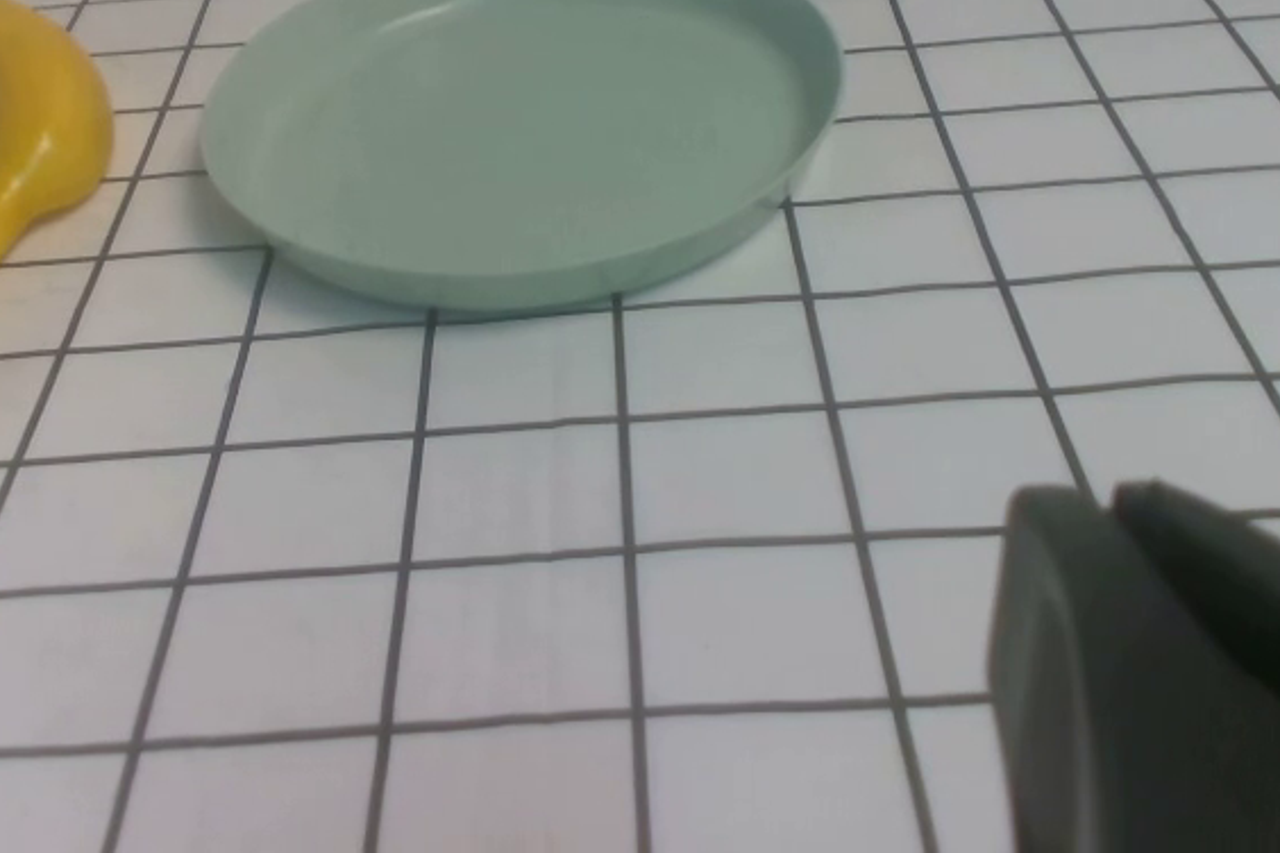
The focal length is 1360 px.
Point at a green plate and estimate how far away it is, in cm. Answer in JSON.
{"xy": [525, 121], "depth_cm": 41.4}
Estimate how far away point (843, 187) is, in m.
0.39
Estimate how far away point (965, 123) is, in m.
0.41
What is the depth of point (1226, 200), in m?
0.37
